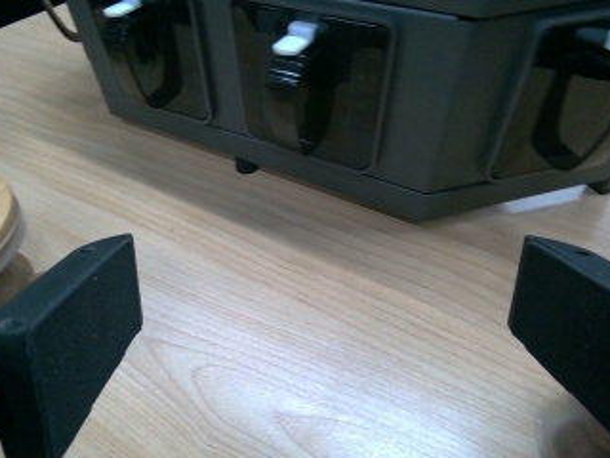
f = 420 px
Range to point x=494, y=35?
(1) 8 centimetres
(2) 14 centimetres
(2) 14 centimetres
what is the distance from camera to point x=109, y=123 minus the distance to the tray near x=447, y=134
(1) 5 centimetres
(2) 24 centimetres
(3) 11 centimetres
(3) 11 centimetres
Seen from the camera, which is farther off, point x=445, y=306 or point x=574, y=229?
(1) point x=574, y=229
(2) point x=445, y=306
(1) point x=574, y=229
